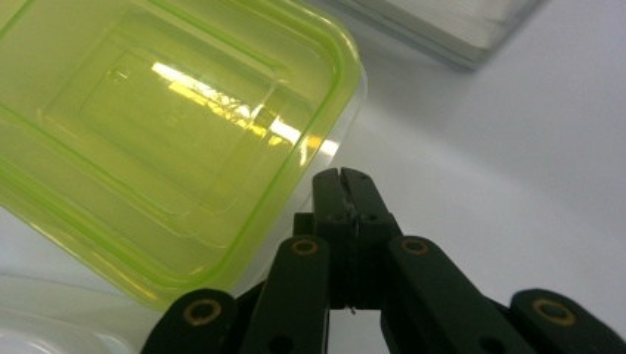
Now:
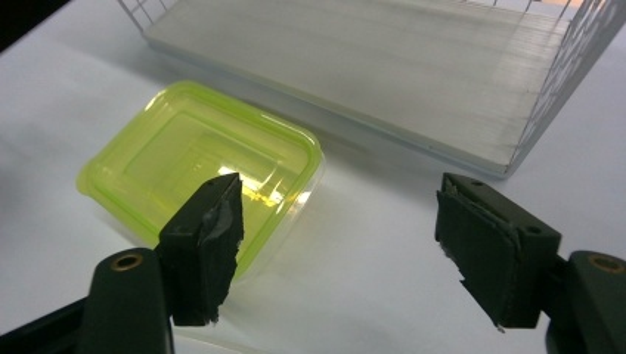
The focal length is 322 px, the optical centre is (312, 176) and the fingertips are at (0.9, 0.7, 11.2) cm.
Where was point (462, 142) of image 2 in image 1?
[430, 11]
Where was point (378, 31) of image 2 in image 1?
out of view
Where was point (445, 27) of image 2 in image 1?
out of view
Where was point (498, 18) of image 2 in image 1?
out of view
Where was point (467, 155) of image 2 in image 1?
[433, 31]
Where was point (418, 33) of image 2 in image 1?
out of view
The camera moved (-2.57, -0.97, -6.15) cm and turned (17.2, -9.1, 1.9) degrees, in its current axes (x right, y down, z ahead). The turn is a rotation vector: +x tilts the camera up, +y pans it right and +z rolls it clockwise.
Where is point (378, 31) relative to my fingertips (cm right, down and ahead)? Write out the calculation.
Match in image 1: out of view, so can't triangulate
Depth ≈ 29.3 cm
Right of the camera = (x − centre x) × depth ÷ focal length = (378 − 312) × 29.3 ÷ 322 = 6.0 cm
Down from the camera = (y − centre y) × depth ÷ focal length = (31 − 176) × 29.3 ÷ 322 = -13.2 cm
From the fingertips = (right, down, depth) − fingertips = (6.0, -13.2, 29.3) − (0.9, 0.7, 11.2) = (5.1, -13.9, 18.1) cm
If I closed now, would that point be between the fingertips? no
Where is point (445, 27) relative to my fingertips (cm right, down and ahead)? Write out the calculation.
Match in image 1: out of view, so can't triangulate
Depth ≈ 28.1 cm
Right of the camera ≈ 11.7 cm
Down from the camera ≈ -13.2 cm
From the fingertips = (right, down, depth) − fingertips = (11.7, -13.2, 28.1) − (0.9, 0.7, 11.2) = (10.8, -13.9, 16.9) cm
If I closed now, would that point be between the fingertips? no
